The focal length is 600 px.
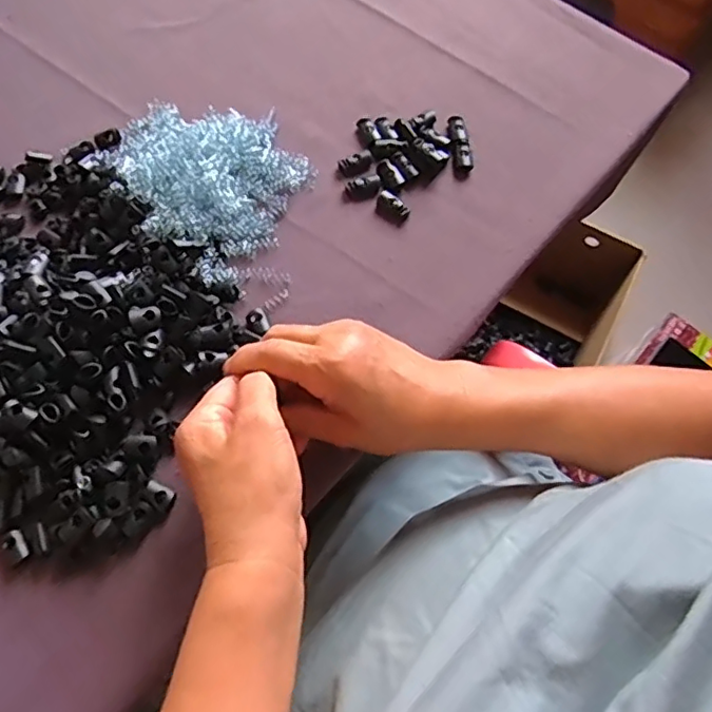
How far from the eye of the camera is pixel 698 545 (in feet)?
0.808

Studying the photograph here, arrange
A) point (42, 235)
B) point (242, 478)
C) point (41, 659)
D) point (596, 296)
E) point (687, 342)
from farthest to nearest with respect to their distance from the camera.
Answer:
point (596, 296) → point (687, 342) → point (42, 235) → point (41, 659) → point (242, 478)

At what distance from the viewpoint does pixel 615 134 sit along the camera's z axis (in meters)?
0.519

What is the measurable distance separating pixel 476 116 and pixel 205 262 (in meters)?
0.273

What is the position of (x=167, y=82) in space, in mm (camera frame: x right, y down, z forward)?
(-173, -251, 531)

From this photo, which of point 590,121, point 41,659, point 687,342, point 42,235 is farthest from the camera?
point 687,342

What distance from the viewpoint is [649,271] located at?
146.6 cm

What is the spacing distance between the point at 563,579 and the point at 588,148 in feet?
1.286

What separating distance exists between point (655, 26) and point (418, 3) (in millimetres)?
1025

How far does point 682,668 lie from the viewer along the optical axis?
213mm

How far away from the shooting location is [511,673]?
232 millimetres

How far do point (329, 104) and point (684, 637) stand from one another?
18.24 inches

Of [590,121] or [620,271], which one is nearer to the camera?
[590,121]

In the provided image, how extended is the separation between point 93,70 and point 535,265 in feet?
2.414

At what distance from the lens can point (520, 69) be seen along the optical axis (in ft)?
1.785

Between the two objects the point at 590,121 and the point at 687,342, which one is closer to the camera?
the point at 590,121

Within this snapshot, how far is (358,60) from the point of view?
54.7 cm

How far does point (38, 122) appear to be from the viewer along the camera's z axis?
50.5 centimetres

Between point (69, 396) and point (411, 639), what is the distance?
0.248m

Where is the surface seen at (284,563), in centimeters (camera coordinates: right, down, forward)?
(-3.4, 9.6, 29.3)

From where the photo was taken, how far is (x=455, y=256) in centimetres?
46.3

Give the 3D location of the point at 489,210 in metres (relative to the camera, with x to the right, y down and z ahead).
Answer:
(0.109, -0.119, 0.482)

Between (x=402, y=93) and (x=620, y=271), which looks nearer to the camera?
(x=402, y=93)
